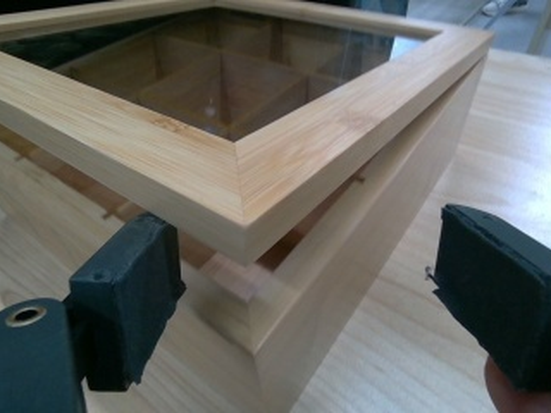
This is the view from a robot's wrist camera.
How much extra distance from the camera does point [500, 76] have compared with point [281, 141] (inches)? Just the number.
10.3
What distance is point [360, 195] from the camera at (inches)? Just the number.
5.2
Which is the more faraway one, point [460, 288] or point [453, 126]?
point [453, 126]
Measure point [360, 195] to point [300, 183], straight line. Use inches. Just the number.
2.2
